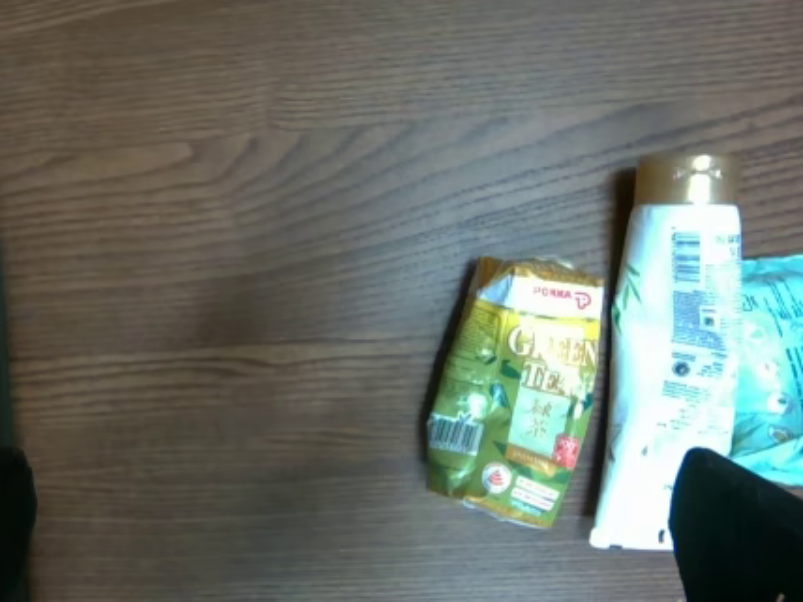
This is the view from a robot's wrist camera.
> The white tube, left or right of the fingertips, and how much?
17.0 cm right.
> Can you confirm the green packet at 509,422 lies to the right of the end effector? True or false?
True.
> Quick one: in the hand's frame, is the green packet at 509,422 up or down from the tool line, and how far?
13.6 cm down.
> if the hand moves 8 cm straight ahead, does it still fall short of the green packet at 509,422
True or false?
True.
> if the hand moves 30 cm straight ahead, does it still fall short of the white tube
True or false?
False.
